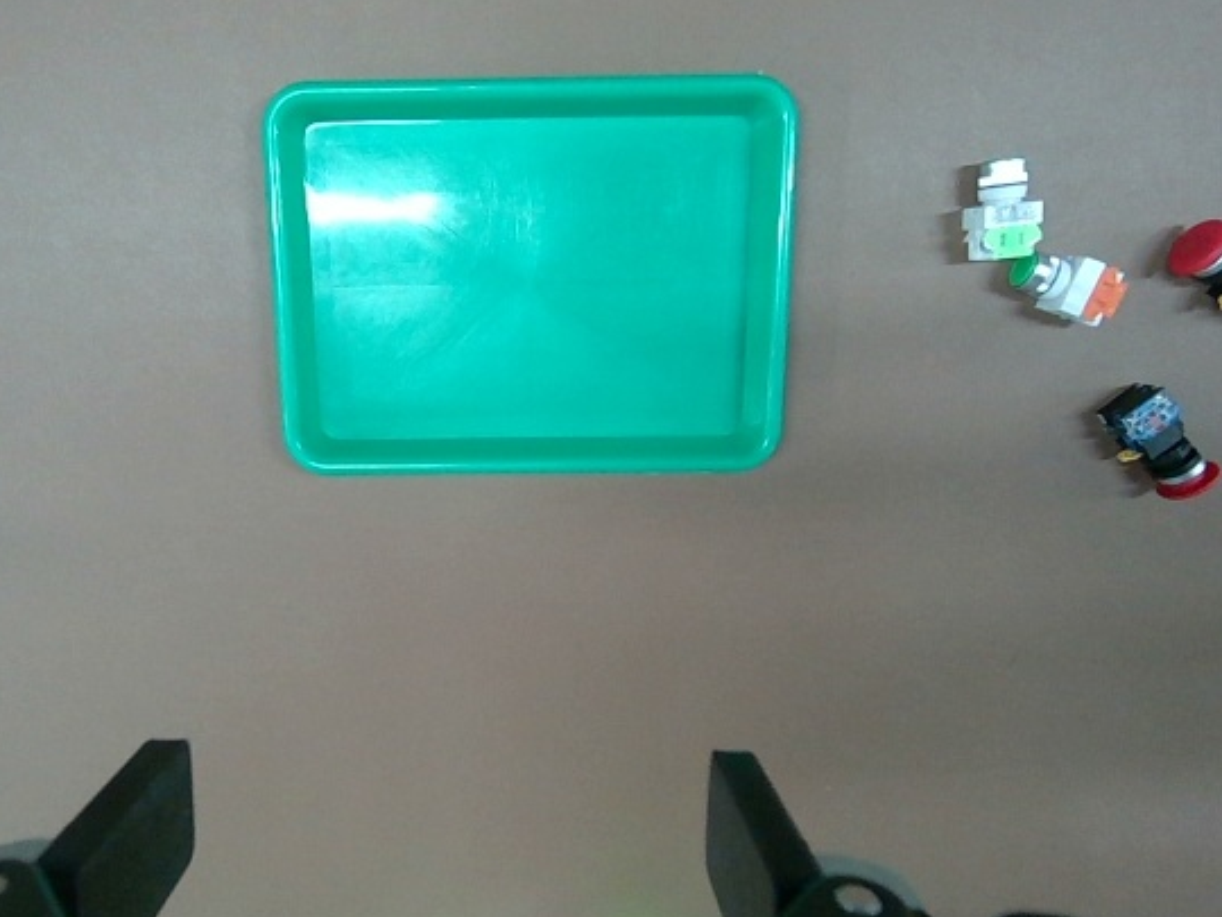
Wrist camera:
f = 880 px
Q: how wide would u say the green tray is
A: About 0.337 m across.
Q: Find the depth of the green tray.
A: Its depth is about 0.593 m.
